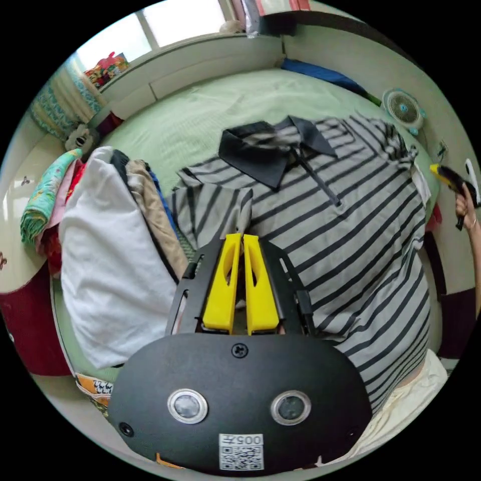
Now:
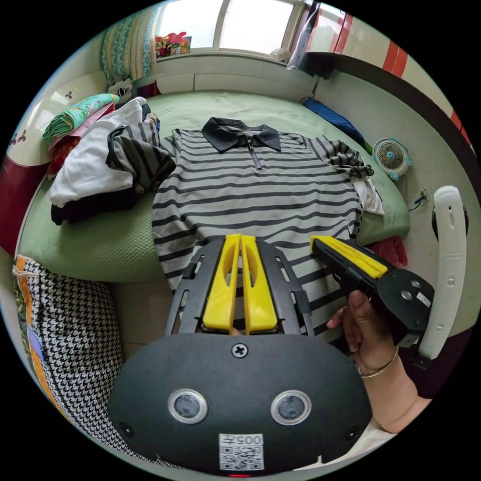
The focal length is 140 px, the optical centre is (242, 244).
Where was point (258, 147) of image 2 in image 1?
[312, 159]
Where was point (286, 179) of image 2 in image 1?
[368, 208]
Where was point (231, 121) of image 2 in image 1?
[253, 126]
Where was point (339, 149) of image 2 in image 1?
[387, 133]
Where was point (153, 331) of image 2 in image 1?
hidden
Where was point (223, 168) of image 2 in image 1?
[297, 222]
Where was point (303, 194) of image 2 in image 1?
[389, 223]
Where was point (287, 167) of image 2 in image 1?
[358, 183]
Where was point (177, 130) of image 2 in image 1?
[185, 171]
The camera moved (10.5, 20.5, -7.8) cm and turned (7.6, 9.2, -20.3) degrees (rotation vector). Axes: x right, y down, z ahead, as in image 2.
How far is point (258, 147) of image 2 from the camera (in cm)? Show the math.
Match in image 1: (312, 159)
Lens distortion: too large to triangulate
Depth by eye ~ 36.6 cm
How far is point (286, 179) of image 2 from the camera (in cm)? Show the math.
Match in image 1: (368, 208)
Lens distortion: too large to triangulate
Depth by eye ~ 32.2 cm
